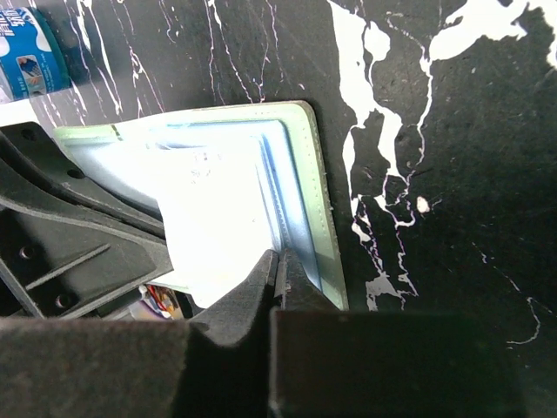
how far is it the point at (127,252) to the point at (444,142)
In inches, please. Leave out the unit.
5.8
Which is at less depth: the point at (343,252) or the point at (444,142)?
point at (444,142)
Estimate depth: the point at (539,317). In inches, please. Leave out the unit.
3.5
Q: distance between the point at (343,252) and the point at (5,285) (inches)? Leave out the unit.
6.8
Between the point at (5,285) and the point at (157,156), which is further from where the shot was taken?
point at (5,285)
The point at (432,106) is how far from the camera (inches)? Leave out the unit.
3.4
